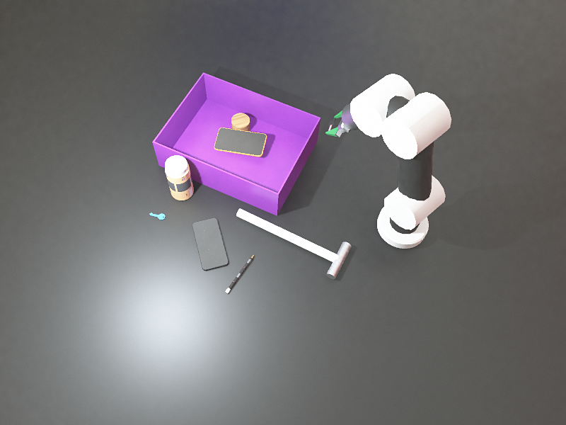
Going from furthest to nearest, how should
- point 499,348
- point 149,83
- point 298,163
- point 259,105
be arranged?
point 149,83
point 259,105
point 298,163
point 499,348

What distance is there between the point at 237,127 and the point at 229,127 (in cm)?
5.9

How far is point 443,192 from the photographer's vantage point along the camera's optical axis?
1.421 meters

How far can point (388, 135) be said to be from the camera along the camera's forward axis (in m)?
1.262

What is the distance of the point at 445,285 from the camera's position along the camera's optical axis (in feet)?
4.909

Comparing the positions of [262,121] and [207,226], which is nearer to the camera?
[207,226]

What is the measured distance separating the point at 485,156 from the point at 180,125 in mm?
969

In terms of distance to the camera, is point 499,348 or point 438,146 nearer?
point 499,348

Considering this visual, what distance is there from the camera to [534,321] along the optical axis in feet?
4.771

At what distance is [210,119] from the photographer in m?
1.743

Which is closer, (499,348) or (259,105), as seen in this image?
(499,348)

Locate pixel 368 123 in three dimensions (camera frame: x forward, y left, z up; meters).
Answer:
(1.315, -0.210, 0.217)

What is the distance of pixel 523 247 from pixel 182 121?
1.085 meters

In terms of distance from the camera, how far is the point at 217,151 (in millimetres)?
1683

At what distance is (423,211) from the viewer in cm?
139.6

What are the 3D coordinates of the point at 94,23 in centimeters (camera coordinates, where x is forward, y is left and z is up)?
(193.8, 67.8, 67.8)

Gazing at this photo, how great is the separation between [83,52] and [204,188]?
2.319 feet

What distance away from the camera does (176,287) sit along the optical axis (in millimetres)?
1463

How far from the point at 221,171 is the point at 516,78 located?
3.660 ft

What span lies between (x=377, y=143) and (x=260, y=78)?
0.460 meters

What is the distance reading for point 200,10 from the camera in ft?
6.538

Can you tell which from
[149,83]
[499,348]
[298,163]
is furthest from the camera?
[149,83]

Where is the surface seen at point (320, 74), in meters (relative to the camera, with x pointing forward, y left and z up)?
(1.862, -0.131, 0.478)
